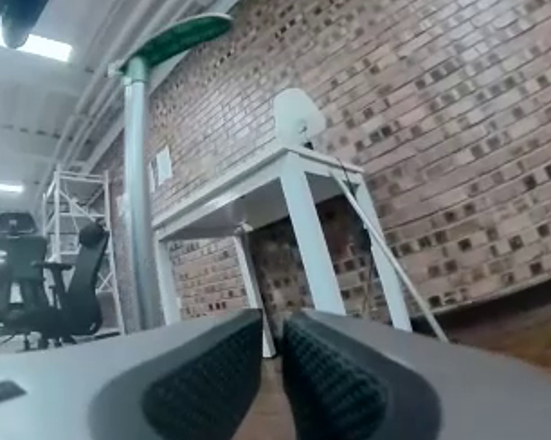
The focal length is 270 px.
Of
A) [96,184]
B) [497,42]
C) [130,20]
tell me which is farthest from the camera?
[96,184]

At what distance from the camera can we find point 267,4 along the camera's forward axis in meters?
1.401

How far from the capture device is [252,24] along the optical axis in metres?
1.475

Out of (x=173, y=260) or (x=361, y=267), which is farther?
(x=173, y=260)

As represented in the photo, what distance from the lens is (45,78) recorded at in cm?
209.8

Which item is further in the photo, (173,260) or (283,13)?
(173,260)

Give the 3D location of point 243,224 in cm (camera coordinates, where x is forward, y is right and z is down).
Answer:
(121.5, -14.1, 2.2)

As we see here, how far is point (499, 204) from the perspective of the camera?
0.805 m

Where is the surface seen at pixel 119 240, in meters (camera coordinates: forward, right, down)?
(2.539, -1.562, 0.248)

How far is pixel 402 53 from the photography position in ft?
3.168

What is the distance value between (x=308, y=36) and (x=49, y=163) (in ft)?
12.826

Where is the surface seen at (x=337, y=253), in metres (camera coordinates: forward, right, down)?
(1.195, 0.273, 0.151)

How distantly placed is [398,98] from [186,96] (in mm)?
1585

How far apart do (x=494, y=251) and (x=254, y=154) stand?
1.216 metres

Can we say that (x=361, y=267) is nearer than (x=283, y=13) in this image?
Yes

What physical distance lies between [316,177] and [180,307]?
1.551 metres

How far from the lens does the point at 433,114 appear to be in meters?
0.922

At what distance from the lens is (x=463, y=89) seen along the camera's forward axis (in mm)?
840

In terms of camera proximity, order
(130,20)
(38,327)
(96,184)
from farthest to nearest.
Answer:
(96,184), (130,20), (38,327)

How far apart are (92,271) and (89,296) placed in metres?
0.161

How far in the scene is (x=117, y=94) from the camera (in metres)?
2.445

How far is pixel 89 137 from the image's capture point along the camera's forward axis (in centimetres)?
308.2

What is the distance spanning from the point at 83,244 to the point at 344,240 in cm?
184.3
